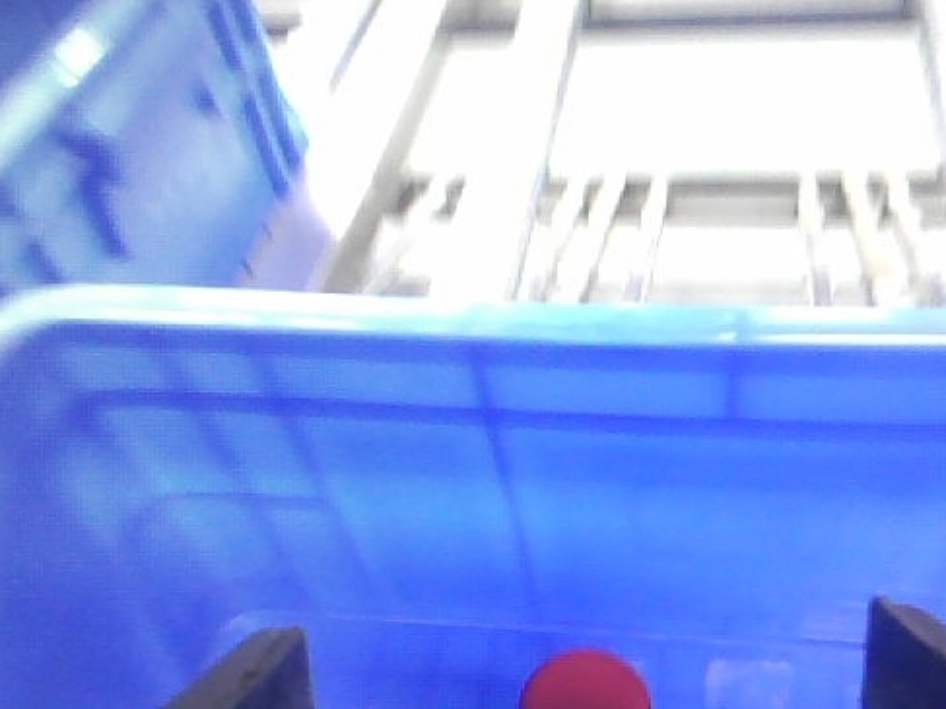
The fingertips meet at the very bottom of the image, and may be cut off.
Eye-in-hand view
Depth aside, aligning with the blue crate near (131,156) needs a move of 19.1 cm to the left and 3.5 cm up.
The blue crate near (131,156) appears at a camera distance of 41.1 cm.
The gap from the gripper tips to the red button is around 16.6 cm.
